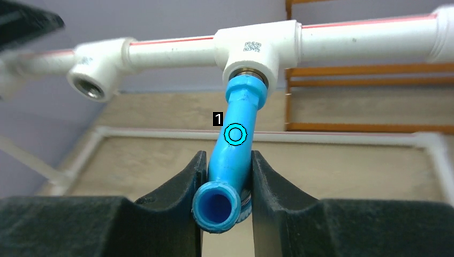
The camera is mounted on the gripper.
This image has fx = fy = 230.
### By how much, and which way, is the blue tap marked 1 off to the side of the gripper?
4 mm right.

